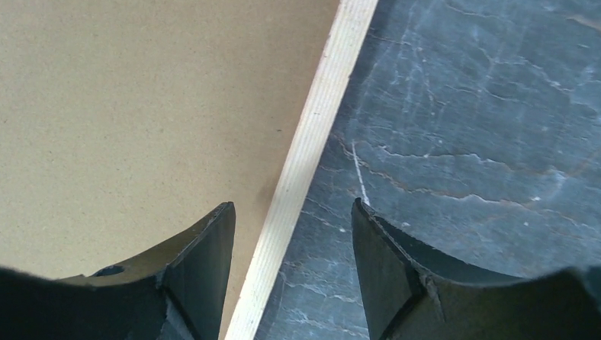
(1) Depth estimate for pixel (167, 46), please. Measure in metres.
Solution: It's about 0.164 metres away.
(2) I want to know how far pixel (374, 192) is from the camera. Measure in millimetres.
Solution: The camera is 179 millimetres from pixel (374, 192).
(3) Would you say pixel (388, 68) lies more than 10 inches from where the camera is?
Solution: no
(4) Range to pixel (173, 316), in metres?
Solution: Around 0.072 metres.
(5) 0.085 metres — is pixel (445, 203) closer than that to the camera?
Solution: no
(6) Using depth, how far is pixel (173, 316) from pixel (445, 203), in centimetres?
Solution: The distance is about 15.1 centimetres.
